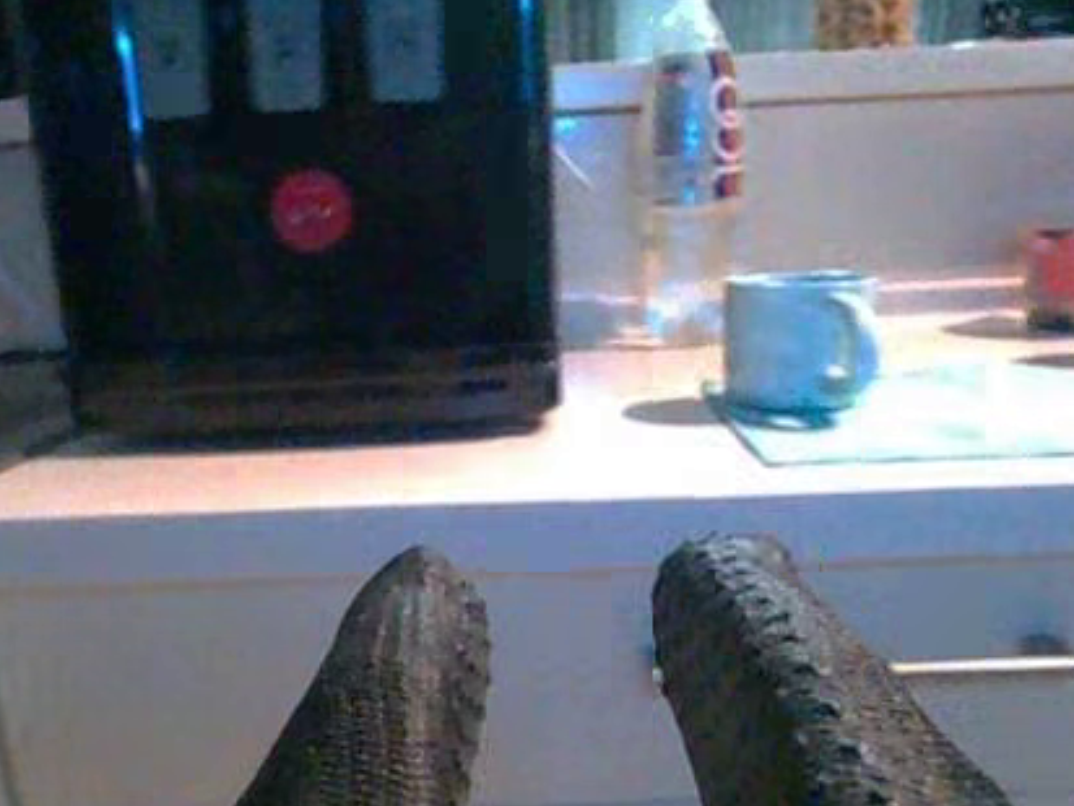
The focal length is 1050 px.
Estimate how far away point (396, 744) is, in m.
0.072
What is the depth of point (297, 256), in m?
0.597
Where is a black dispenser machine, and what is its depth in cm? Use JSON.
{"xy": [292, 102], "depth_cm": 56.6}
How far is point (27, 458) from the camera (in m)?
0.574
